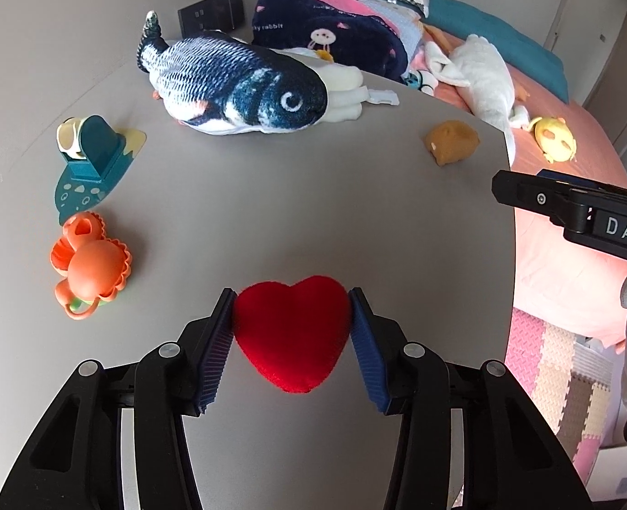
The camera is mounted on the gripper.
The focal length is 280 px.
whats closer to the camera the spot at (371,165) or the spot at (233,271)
spot at (233,271)
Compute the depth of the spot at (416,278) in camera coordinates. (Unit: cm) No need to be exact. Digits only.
16
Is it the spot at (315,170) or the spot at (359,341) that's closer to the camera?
spot at (359,341)
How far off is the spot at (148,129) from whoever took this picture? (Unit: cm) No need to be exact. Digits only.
20
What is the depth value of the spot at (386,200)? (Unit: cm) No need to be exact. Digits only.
19
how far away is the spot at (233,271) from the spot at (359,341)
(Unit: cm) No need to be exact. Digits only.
8
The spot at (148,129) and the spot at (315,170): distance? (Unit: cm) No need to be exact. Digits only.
15
